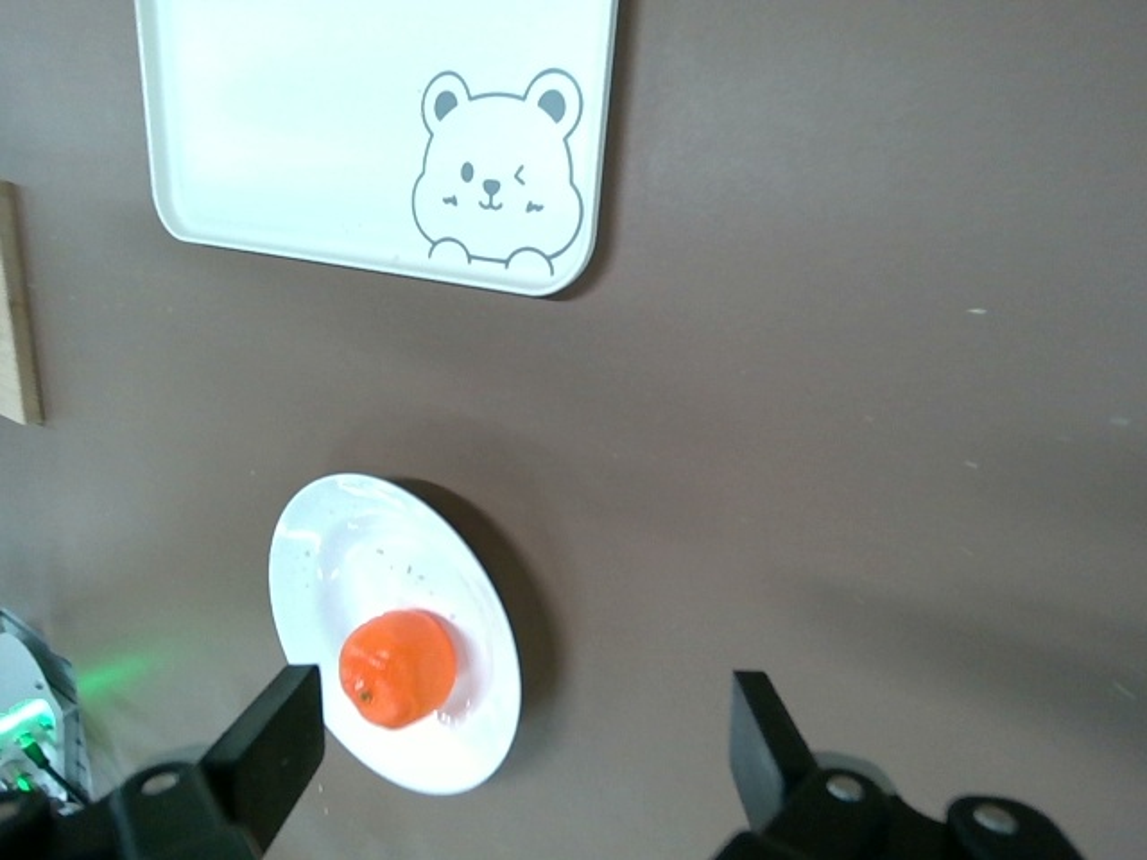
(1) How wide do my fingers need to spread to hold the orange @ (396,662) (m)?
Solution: 0.071 m
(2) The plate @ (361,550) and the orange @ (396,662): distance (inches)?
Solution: 3.8 in
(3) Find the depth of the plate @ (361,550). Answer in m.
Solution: 0.489 m
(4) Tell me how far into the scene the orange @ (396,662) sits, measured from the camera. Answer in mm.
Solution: 424 mm
